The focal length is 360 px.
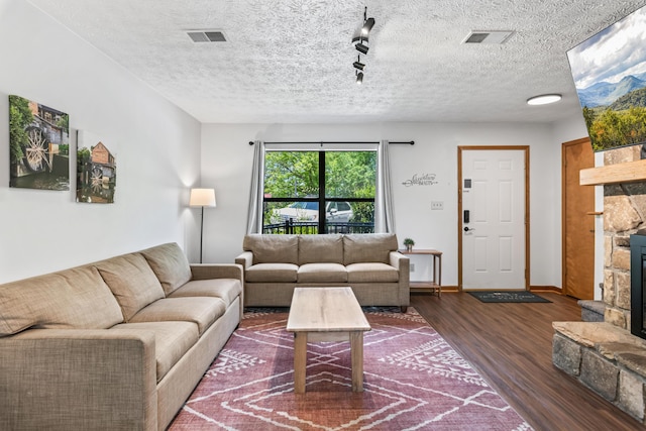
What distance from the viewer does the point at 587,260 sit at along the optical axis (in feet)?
15.4

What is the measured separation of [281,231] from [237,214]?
0.70 meters

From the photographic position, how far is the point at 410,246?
5.03 m

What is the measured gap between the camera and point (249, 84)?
3658 mm

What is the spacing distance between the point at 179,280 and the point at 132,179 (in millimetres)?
1061

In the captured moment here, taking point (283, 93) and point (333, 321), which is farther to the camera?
point (283, 93)

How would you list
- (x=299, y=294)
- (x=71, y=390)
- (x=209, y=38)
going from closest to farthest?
(x=71, y=390), (x=209, y=38), (x=299, y=294)

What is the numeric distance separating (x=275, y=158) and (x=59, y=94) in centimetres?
325

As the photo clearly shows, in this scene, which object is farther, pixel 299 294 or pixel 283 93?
pixel 283 93

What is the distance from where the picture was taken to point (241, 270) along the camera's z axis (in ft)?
12.6

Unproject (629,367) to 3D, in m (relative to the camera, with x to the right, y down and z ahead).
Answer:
(1.78, 0.89, 2.08)

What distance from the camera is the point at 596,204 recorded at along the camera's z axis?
14.2ft

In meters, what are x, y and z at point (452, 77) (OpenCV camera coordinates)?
(1.27, -1.35, 3.49)

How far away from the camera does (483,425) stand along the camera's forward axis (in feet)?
6.53

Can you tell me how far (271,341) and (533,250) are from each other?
4.17 m

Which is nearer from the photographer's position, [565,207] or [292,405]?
[292,405]

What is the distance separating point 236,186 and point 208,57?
256 centimetres

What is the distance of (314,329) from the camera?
2295mm

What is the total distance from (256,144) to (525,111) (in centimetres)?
370

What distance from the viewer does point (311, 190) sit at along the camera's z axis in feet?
17.9

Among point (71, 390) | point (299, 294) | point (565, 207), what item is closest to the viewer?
point (71, 390)

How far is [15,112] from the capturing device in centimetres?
205

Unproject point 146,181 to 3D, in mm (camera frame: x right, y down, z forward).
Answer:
(-1817, -354, 3676)
